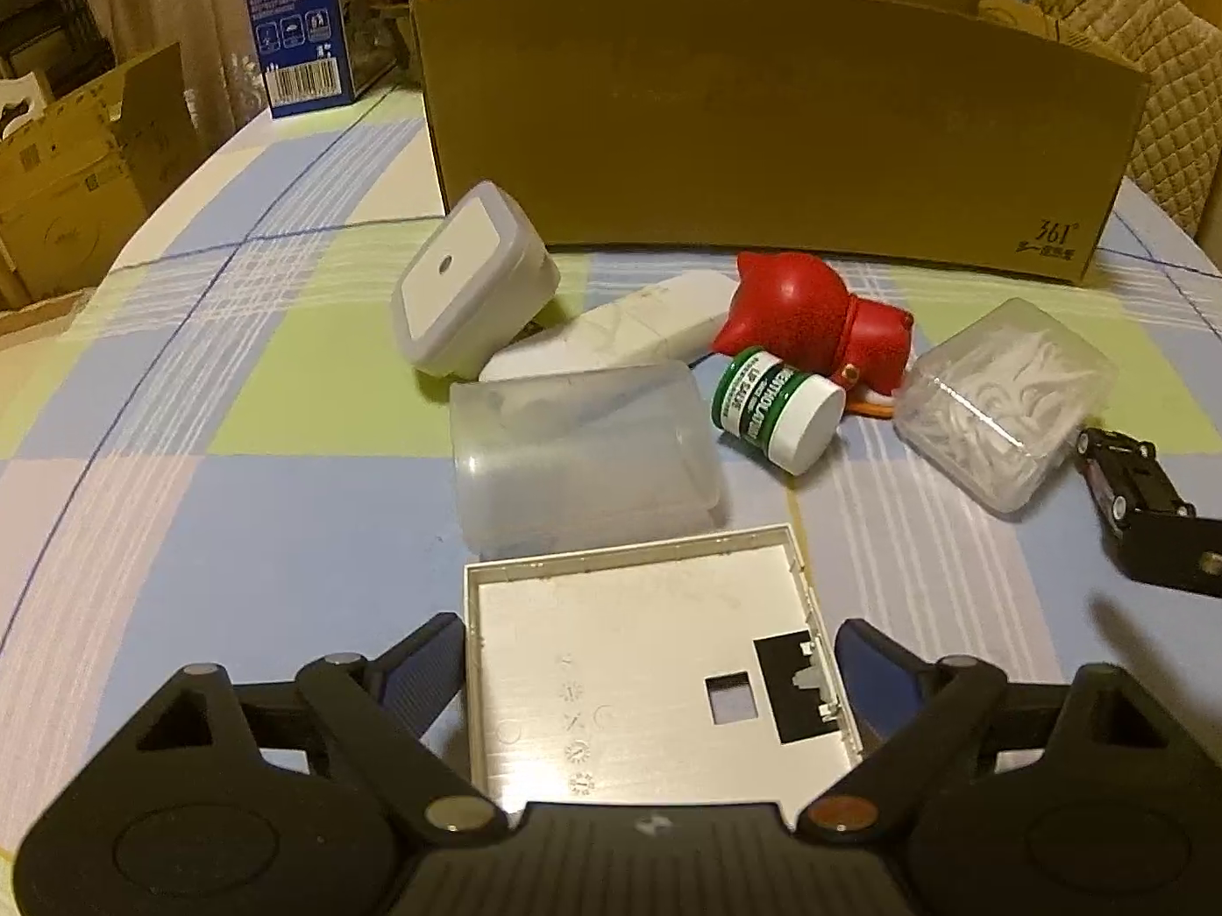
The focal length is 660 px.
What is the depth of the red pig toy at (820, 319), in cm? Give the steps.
Actual size ~ 6.2 cm
Edge pixels: (734, 295), (910, 345)
Size in pixels = sqrt((910 - 734)**2 + (345 - 295)**2) = 183 px
Distance from the camera = focal length * actual size / size in pixels = 660 * 6.2 / 183 = 22.4 cm
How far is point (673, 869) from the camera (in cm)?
5.3
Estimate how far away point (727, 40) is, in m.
0.213
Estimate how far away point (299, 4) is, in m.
0.384
